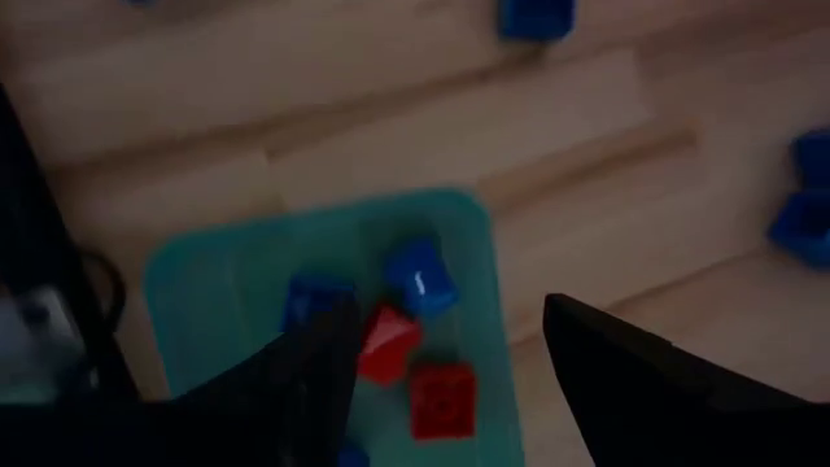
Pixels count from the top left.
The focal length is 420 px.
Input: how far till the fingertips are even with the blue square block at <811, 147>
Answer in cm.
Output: 14 cm
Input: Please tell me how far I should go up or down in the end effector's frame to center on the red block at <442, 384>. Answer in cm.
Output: down: 9 cm
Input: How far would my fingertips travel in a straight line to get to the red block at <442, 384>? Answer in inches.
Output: 5 in
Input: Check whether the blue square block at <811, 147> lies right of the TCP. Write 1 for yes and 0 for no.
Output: 1
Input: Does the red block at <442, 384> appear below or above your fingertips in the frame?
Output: below
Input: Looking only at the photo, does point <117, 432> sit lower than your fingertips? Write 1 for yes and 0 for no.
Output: 1
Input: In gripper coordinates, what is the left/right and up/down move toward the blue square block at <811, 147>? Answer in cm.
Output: right: 21 cm and up: 2 cm
